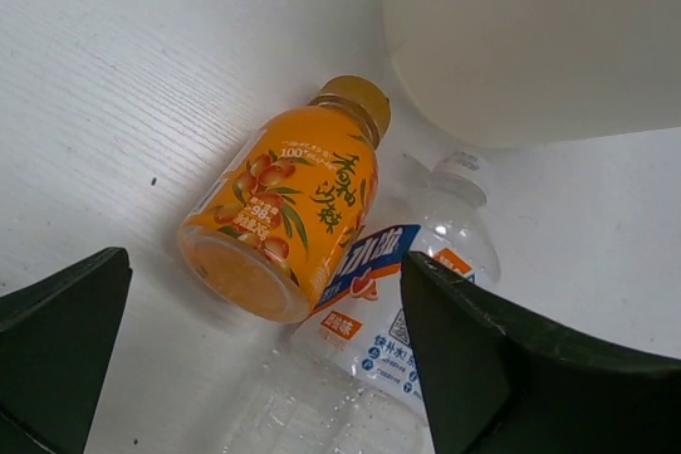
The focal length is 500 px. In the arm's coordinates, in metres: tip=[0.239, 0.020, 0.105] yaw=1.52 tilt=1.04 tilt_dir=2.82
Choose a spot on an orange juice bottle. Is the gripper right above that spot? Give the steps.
Orange juice bottle: pixel (270, 232)
Spot straight below the gripper: (221, 259)
Error right in the image ~ 0.013 m
Error up in the image ~ 0.010 m
Image right, in the arm's axes = (cos(yaw), sin(yaw)) = (cos(1.52), sin(1.52)) = (0.051, 0.999)
Image up, in the arm's axes = (-sin(yaw), cos(yaw)) = (-0.999, 0.051)
Move = error right * image right + error up * image up = 0.013 * (0.051, 0.999) + 0.010 * (-0.999, 0.051) = (-0.009, 0.013) m
New position = tip + move = (0.239, 0.020) + (-0.009, 0.013) = (0.230, 0.033) m
Distance to move = sqrt((-0.009)**2 + 0.013**2) = 0.016 m
Lined up (within 0.02 m)? 0.016 < 0.02, so yes
